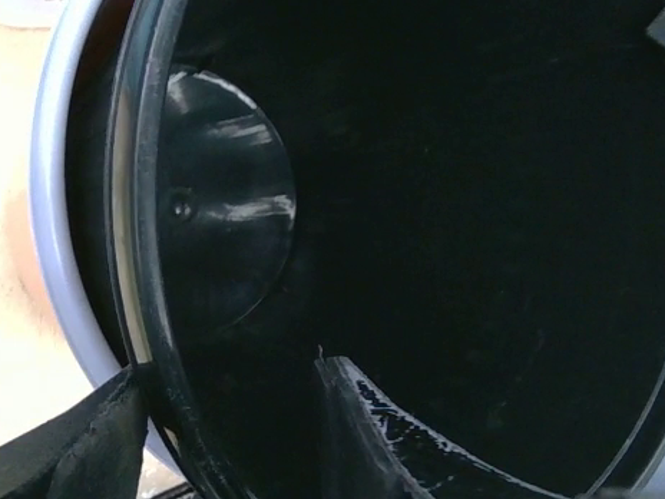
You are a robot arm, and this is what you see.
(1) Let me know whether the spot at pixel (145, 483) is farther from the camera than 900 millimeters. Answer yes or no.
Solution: No.
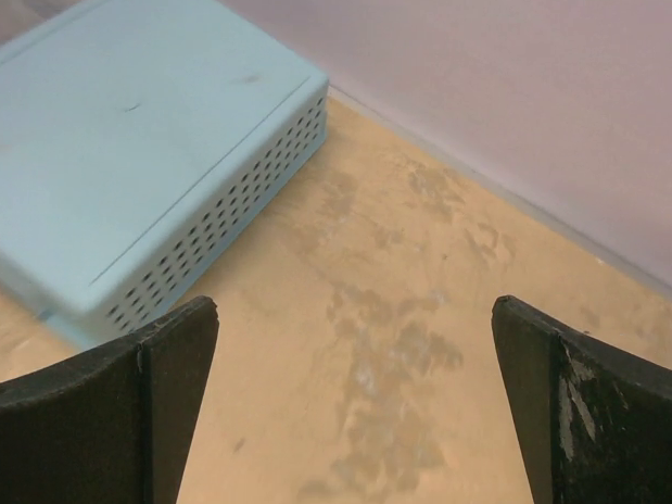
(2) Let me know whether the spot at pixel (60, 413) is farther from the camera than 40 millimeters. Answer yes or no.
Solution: Yes.
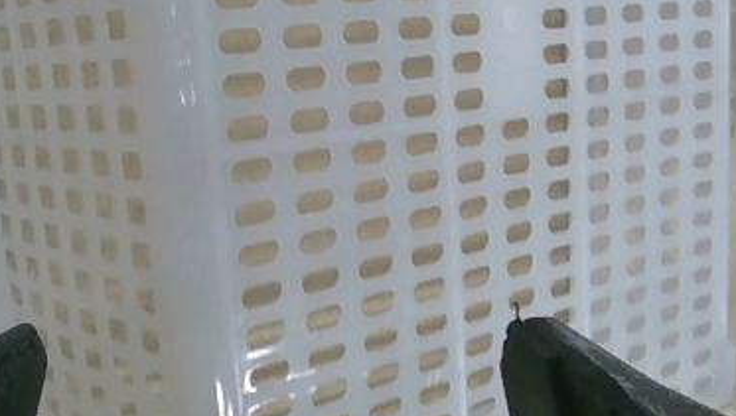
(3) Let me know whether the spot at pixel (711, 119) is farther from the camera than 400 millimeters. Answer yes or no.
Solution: No.
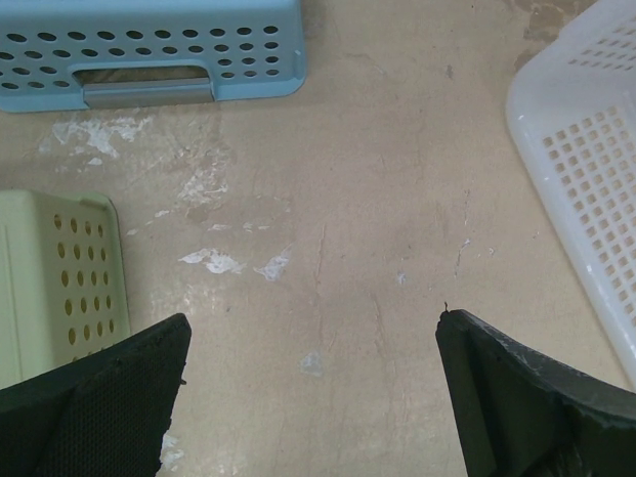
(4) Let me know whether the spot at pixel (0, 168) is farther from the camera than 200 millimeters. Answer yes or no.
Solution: Yes.
